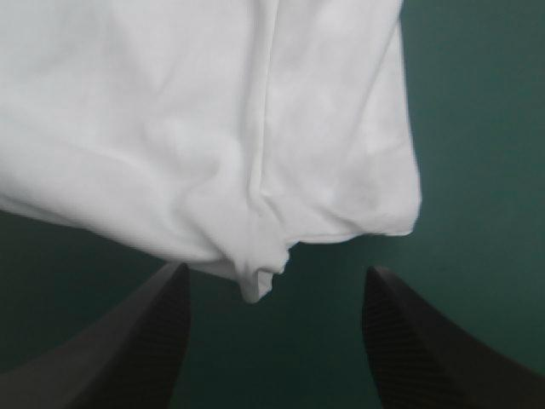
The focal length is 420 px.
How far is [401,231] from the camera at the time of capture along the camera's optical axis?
0.693 ft

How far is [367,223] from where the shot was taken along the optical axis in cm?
20.8

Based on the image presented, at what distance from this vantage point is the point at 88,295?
9.28 inches

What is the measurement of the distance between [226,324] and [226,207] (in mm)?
68

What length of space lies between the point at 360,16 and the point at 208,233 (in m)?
0.13

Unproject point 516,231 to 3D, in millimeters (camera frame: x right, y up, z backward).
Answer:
(123, -23, -214)

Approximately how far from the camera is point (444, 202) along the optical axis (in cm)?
21.5

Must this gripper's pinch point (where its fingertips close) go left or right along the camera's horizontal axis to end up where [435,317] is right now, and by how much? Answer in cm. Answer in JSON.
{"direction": "right", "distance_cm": 3.4}

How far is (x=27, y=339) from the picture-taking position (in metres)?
0.24

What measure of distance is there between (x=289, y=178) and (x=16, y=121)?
14.7cm

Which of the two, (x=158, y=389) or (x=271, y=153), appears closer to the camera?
(x=158, y=389)

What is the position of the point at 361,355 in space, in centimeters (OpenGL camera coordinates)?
(4.8, -9.1, -22.5)

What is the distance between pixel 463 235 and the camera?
8.50 inches

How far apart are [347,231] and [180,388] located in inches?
4.98

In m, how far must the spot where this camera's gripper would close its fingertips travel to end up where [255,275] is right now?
0.09

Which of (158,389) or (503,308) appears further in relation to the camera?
(503,308)

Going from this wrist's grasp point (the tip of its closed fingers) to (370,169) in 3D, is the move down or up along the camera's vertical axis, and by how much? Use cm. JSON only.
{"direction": "up", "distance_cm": 4.0}

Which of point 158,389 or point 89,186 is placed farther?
point 89,186

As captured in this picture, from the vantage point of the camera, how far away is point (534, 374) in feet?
0.23

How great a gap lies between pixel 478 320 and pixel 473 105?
0.11 meters

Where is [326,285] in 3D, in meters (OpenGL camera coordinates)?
(0.029, -0.054, -0.223)

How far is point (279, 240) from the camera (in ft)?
0.68

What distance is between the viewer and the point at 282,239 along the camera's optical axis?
210 millimetres

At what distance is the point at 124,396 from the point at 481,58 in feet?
0.68

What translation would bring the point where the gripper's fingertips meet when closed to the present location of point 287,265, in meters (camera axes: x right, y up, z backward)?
(0.007, -0.011, -0.102)
